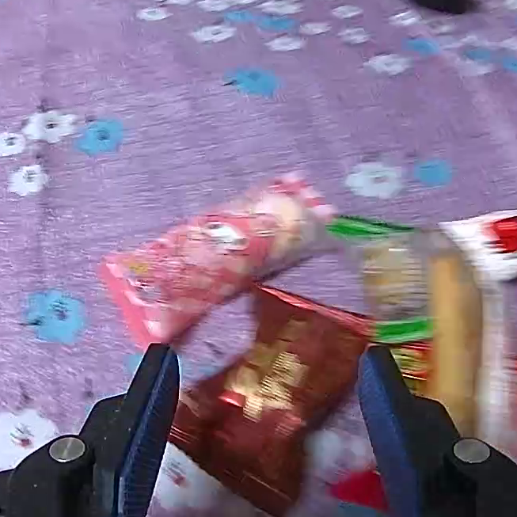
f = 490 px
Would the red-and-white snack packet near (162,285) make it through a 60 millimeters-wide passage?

Yes

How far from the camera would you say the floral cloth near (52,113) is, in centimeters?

23 centimeters

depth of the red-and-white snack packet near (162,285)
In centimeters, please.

16 centimeters

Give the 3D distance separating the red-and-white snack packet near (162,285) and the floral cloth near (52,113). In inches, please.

5 inches

